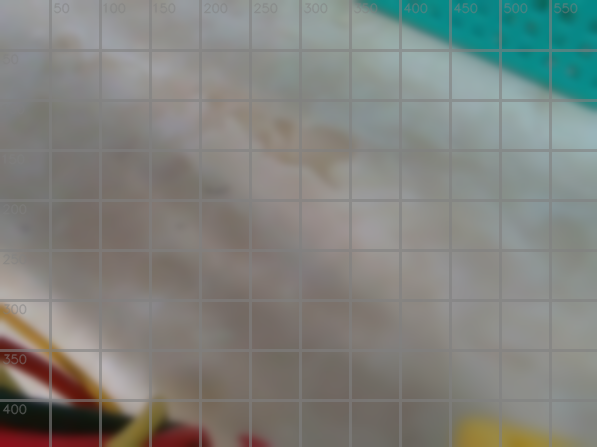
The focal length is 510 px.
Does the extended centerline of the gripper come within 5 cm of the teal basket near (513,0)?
nope

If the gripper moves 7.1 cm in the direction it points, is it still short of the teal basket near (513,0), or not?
yep

